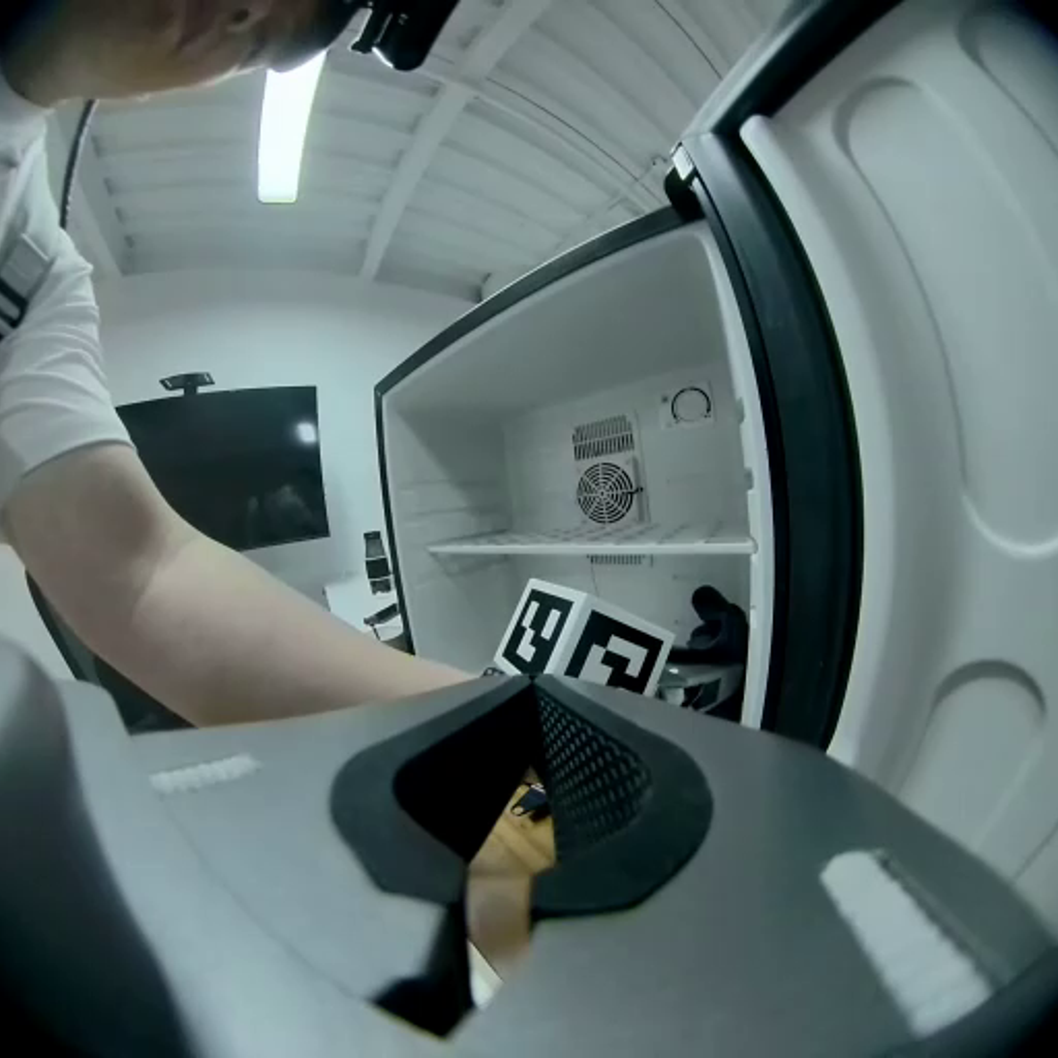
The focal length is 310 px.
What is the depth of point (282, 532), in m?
1.167
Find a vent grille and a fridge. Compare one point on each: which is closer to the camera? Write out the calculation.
Vent grille: at (600, 439), depth ~ 41.4 cm
Fridge: at (691, 428), depth ~ 33.9 cm
Compare the depths: 33.9 < 41.4
Answer: fridge
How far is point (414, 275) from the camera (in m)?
1.916
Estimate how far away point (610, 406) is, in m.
0.397
